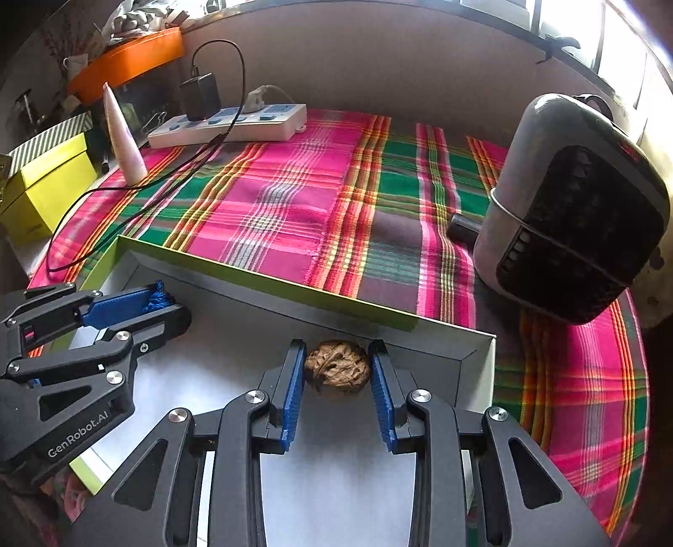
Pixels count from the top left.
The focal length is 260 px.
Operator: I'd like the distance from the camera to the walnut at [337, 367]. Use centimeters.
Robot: 10.1 centimetres.
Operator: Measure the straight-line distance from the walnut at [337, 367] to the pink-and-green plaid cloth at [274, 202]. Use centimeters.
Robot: 14.5 centimetres.
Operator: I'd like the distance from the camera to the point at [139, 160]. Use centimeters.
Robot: 22.7 centimetres.
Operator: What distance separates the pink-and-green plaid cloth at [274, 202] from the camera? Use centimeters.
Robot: 19.6 centimetres.
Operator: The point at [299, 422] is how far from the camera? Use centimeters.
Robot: 11.1 centimetres.
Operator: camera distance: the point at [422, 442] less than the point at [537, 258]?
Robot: Yes.
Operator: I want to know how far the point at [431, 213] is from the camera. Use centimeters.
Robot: 19.4 centimetres.
